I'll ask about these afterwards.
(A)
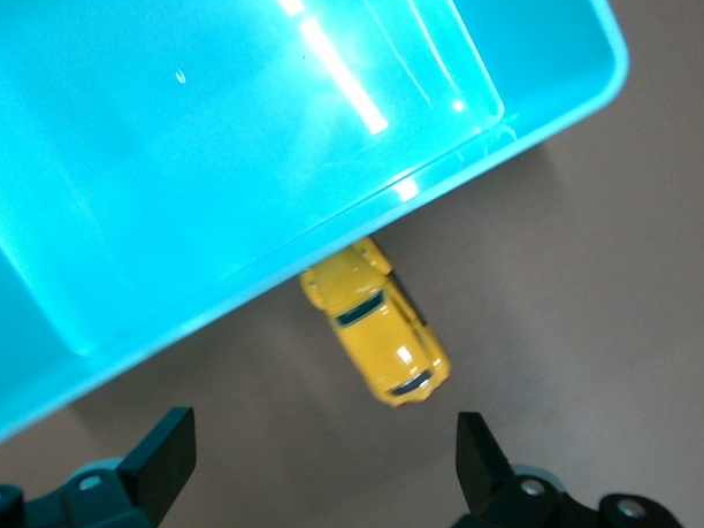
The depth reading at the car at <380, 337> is two hundred thirty-nine millimetres.
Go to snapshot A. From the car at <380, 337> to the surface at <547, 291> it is one hundred four millimetres.
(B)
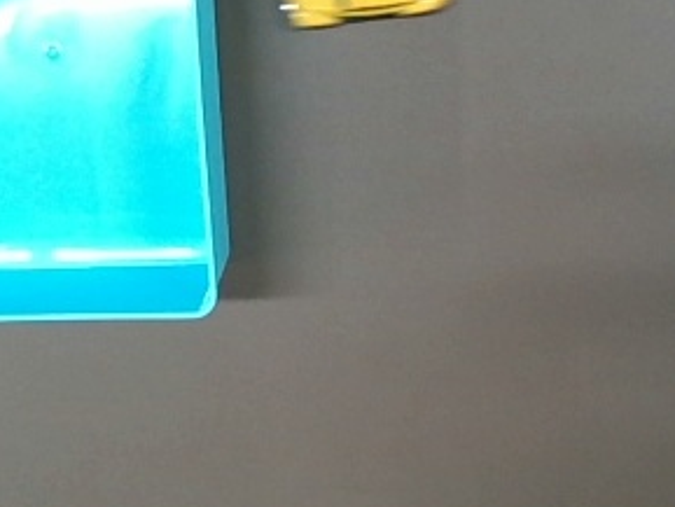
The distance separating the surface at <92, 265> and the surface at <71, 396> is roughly one hundred millimetres.
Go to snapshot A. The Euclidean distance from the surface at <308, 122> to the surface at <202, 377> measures one hundred sixty-eight millimetres.
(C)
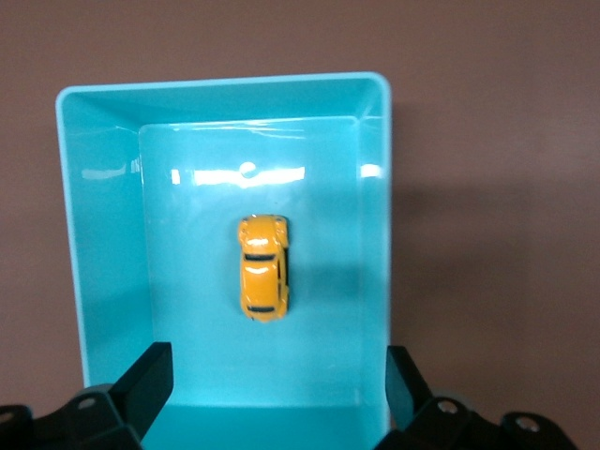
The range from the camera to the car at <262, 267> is three hundred thirty-seven millimetres.
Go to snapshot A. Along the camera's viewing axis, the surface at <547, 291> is two hundred sixty millimetres out.
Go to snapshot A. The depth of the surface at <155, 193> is two hundred sixty-four millimetres.
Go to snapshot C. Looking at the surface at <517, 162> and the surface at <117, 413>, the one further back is the surface at <517, 162>.
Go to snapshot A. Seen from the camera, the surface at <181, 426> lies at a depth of one hundred thirty-eight millimetres.
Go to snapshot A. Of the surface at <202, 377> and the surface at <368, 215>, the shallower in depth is the surface at <368, 215>.
